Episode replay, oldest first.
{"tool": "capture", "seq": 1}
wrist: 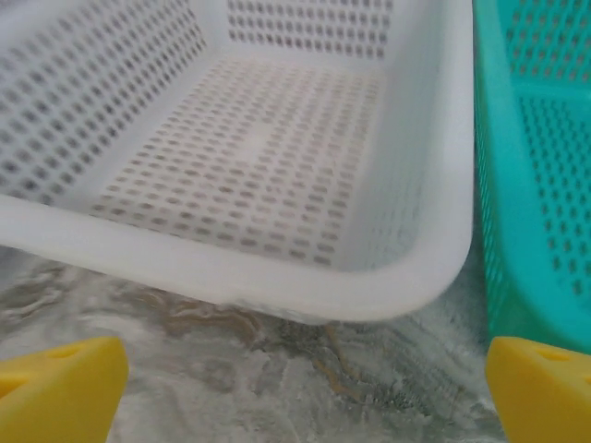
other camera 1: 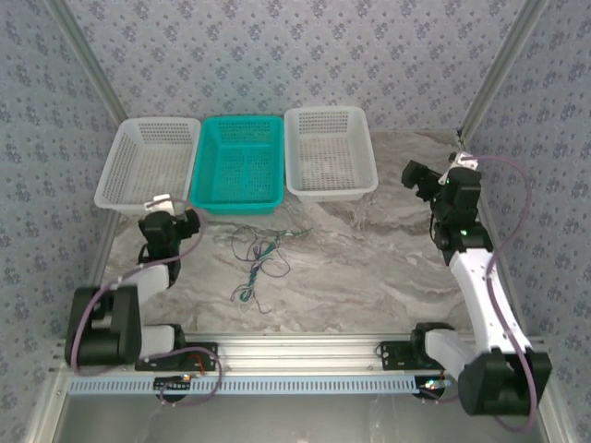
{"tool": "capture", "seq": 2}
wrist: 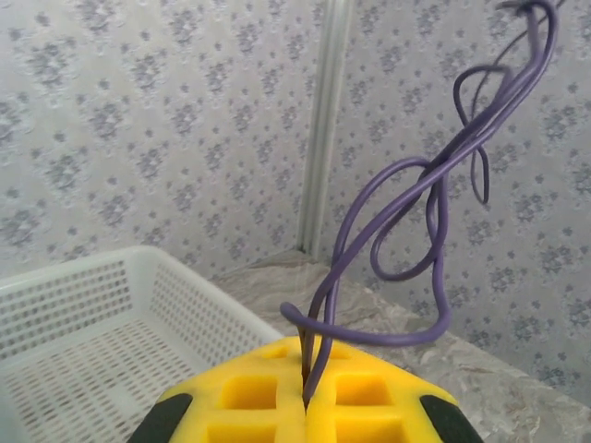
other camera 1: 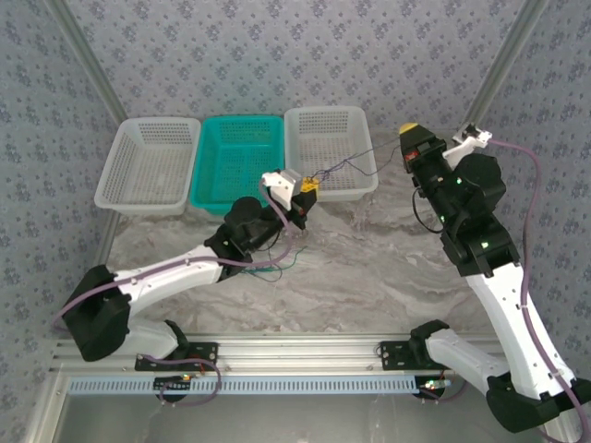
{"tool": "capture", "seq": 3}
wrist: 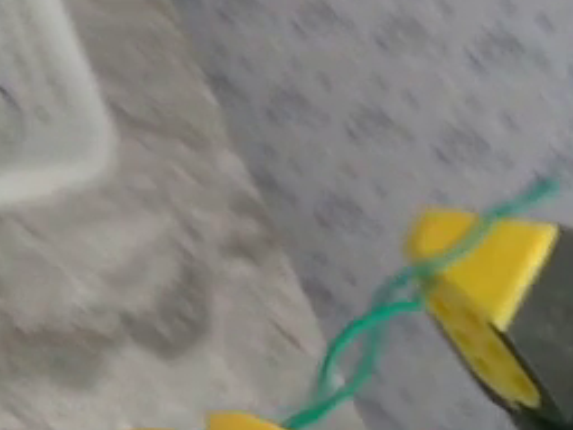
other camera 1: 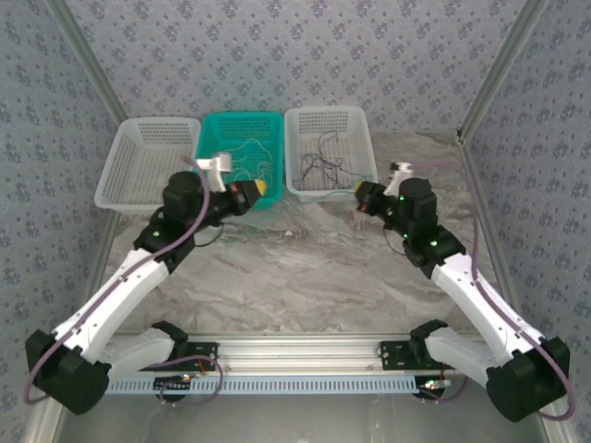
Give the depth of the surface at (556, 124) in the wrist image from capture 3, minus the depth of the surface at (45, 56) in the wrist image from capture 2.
33.8 cm.
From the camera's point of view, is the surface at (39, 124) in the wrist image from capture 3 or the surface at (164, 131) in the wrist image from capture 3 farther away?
The surface at (164, 131) in the wrist image from capture 3.
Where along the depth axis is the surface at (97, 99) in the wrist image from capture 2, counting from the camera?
46.6 cm.
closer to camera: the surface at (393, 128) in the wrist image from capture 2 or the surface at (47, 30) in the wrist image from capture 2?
The surface at (47, 30) in the wrist image from capture 2.
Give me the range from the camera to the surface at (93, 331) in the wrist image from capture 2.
50.9 cm.
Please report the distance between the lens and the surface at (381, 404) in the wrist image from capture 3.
83.4 cm.
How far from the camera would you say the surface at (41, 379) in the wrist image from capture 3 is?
49.0 cm.
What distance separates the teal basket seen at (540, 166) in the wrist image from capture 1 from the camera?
27.1 cm.
